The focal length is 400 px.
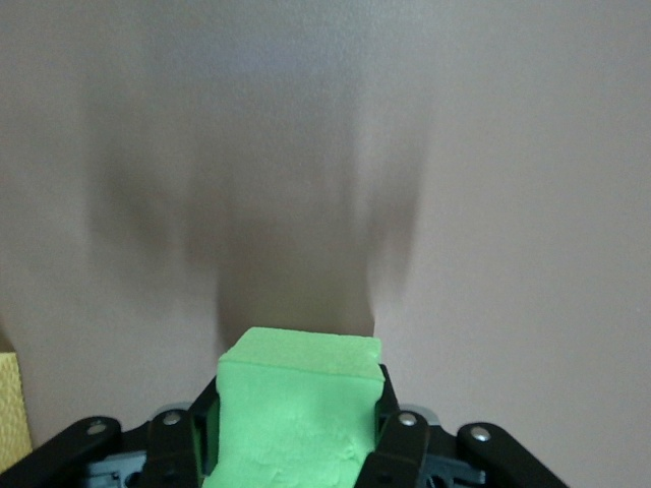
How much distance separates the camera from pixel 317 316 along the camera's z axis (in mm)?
187

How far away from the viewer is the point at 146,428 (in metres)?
0.12

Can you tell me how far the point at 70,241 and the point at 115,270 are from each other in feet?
0.07

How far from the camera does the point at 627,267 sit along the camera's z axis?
0.20m

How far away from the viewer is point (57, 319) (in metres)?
0.18

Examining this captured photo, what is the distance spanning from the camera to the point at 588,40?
0.555 feet

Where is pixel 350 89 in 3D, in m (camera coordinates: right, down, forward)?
(0.009, -0.067, 0.165)

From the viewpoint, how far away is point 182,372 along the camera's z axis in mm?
188

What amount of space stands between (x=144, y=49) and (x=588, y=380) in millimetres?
265

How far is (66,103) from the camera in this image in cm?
15.7

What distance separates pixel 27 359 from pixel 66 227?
6.6 cm

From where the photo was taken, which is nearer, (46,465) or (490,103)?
(46,465)

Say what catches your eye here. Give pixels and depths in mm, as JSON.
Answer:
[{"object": "green block", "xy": [296, 412], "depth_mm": 129}]

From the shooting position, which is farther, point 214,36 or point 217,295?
point 217,295

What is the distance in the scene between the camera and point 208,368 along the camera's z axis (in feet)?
0.62

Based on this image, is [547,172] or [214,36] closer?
[214,36]

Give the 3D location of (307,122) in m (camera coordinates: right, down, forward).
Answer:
(-0.009, -0.053, 0.167)

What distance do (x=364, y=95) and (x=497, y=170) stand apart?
6.9cm
